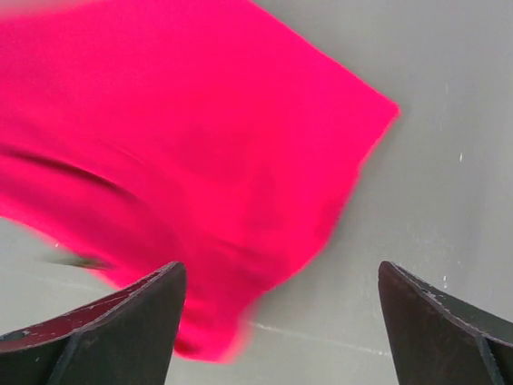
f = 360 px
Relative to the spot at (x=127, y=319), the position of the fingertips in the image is higher.
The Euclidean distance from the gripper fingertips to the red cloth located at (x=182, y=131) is 15.1 cm.
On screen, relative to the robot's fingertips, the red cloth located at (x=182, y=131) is higher.
